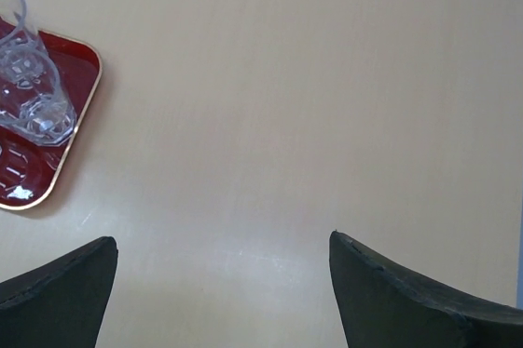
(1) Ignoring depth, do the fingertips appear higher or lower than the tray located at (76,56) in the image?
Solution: lower
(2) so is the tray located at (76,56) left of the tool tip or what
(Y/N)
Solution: Y
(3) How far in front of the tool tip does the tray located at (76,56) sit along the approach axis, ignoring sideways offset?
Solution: 249 millimetres
